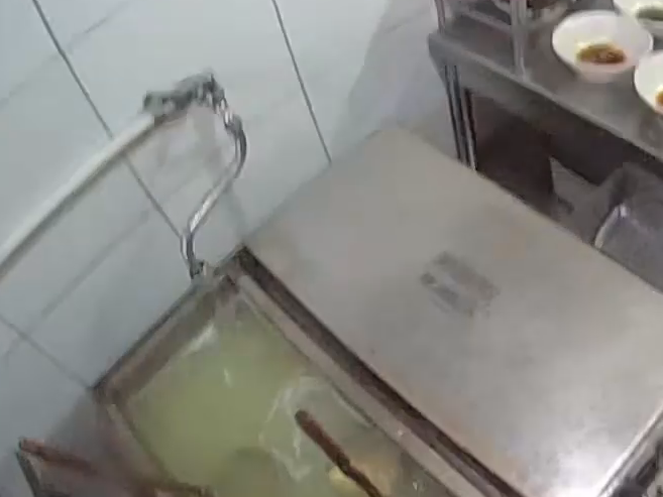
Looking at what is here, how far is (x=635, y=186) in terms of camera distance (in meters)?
0.826

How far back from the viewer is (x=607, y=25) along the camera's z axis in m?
0.926

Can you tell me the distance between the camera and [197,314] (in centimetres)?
90.7

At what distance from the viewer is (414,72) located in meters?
1.123

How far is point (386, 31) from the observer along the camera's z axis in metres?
1.040

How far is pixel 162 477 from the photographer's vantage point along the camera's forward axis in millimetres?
809

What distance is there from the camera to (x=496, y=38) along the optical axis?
3.253ft

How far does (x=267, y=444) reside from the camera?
770 mm
